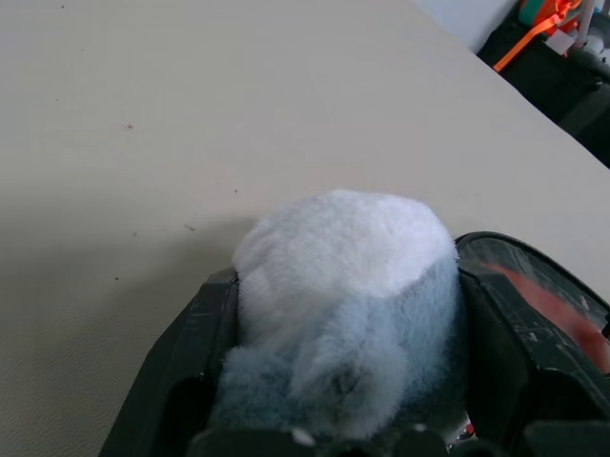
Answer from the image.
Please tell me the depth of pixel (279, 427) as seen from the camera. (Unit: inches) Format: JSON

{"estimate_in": 2.4}

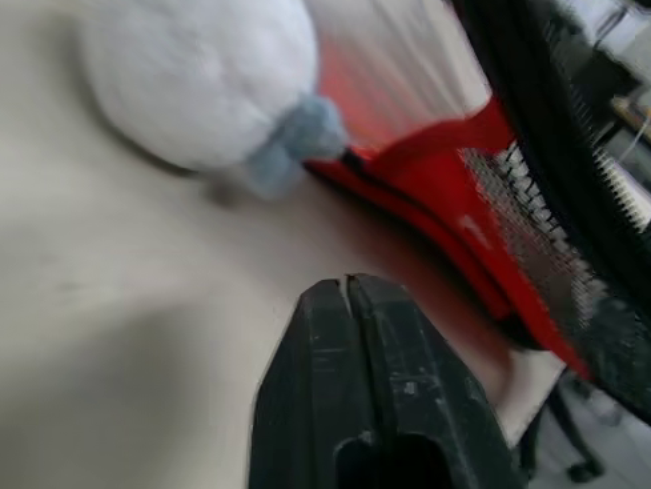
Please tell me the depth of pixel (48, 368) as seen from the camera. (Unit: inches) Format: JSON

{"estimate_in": 4.5}

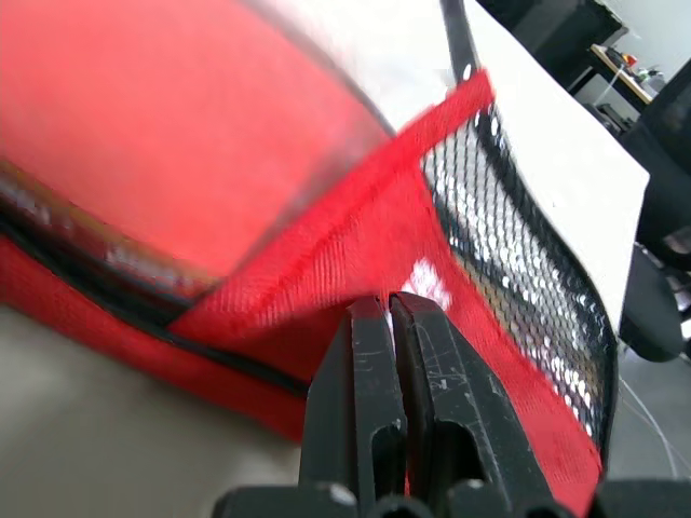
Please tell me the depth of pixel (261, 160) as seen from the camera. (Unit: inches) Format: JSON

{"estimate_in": 4.4}

